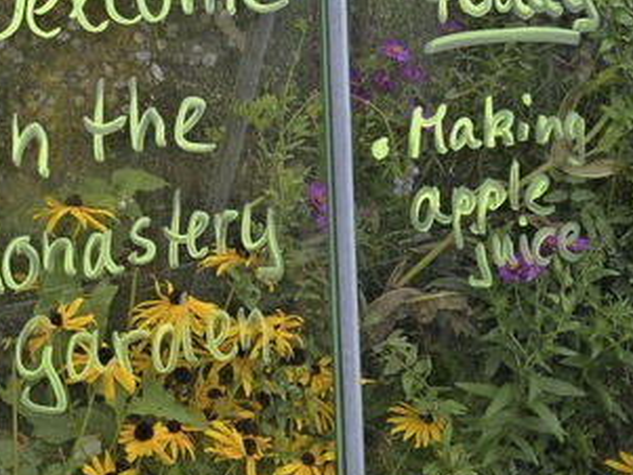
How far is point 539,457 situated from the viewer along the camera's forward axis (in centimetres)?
220

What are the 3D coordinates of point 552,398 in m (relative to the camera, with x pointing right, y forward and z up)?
(0.33, 2.20, -0.23)

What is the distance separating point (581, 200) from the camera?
2.20 m

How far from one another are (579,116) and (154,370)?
2.33 feet

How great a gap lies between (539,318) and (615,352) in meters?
0.15

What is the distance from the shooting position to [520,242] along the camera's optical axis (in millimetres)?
2160

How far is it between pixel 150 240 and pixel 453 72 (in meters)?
0.48

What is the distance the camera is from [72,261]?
1.85m

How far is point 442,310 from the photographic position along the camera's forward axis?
211 centimetres

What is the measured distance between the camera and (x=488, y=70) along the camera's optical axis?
210 centimetres

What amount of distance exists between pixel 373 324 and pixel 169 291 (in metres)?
0.29

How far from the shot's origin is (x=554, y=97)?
2160mm

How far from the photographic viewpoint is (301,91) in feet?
6.44

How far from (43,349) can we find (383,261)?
0.48 meters

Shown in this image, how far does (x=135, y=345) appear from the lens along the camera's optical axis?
1.91 meters

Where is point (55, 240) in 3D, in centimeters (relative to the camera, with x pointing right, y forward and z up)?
(-31, 184, 0)

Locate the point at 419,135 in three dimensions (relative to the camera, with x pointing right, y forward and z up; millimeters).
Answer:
(135, 2056, 135)

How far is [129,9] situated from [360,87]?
0.33 meters
